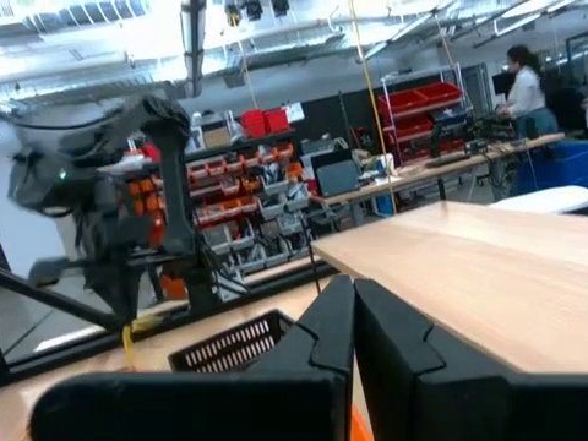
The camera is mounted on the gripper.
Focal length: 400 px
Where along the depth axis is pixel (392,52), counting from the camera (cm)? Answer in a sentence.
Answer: The range from the camera to pixel (392,52) is 396 centimetres.
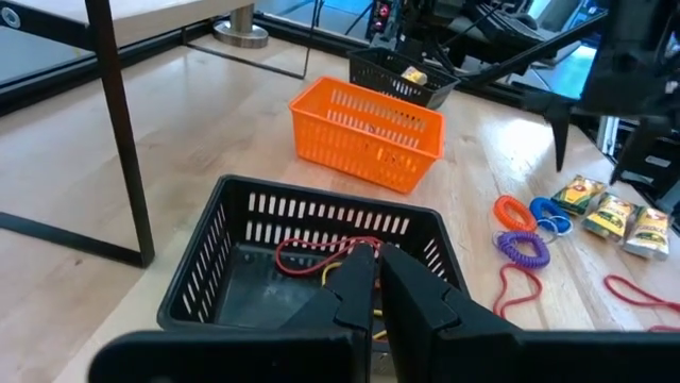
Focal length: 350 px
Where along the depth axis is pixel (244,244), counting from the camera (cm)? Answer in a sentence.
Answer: The range from the camera to pixel (244,244) is 26 centimetres.
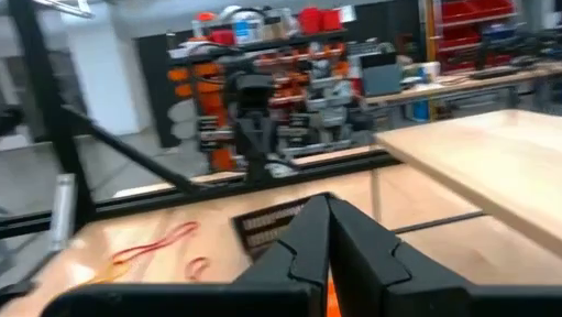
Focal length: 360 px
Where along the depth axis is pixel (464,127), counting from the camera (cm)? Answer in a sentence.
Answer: The range from the camera to pixel (464,127) is 40 centimetres.
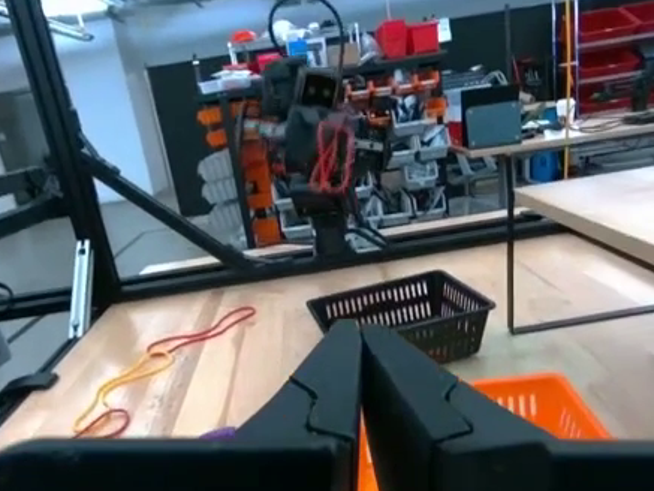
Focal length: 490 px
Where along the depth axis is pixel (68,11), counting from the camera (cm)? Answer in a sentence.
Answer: The range from the camera to pixel (68,11) is 340 centimetres.
